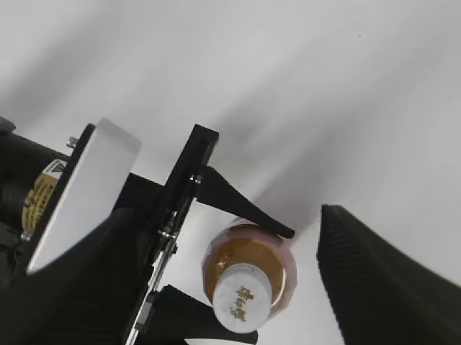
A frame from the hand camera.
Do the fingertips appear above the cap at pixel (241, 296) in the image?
yes
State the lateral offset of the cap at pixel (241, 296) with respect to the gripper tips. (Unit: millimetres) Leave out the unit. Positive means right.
+7
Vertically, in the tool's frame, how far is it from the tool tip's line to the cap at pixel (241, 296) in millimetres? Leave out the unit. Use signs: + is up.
-60
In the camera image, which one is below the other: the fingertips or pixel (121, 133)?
the fingertips
